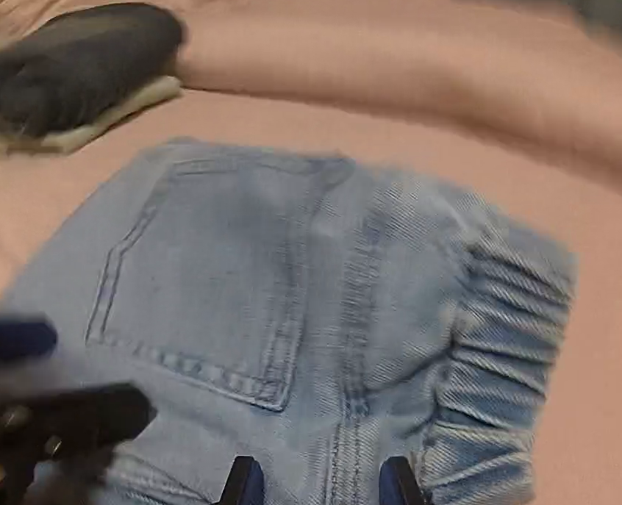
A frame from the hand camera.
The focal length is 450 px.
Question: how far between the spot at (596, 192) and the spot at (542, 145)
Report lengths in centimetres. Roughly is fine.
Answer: Just about 8 cm.

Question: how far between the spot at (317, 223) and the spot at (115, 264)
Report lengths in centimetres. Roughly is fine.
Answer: Just about 10 cm.

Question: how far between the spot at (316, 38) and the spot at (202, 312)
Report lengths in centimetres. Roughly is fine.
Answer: Just about 39 cm.

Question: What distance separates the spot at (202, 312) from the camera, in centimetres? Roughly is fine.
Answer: 17 cm from the camera.

